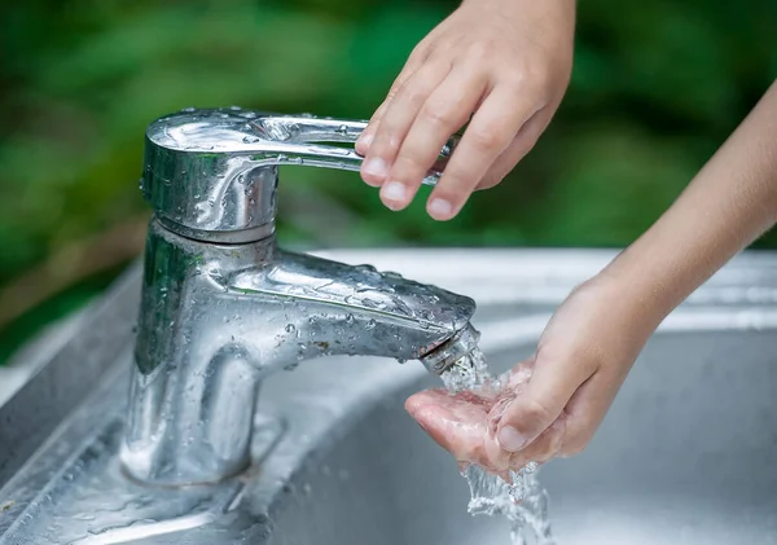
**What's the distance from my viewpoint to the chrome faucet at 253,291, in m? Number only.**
0.579

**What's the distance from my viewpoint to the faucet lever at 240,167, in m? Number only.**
0.558

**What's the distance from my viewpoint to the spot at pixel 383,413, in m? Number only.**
0.692

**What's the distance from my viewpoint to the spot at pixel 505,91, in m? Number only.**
0.550

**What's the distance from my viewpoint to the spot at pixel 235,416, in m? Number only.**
0.611

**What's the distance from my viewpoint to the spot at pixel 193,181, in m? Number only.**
0.559

